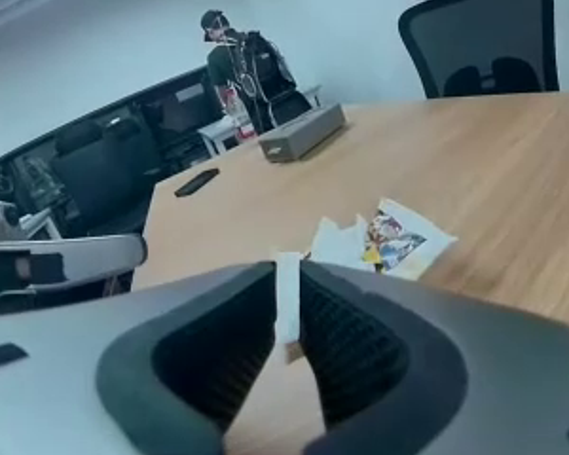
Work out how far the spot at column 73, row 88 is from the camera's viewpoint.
216.2 cm
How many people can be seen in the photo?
There is one person.
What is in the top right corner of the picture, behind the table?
A black office chair
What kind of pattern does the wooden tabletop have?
Wood grain
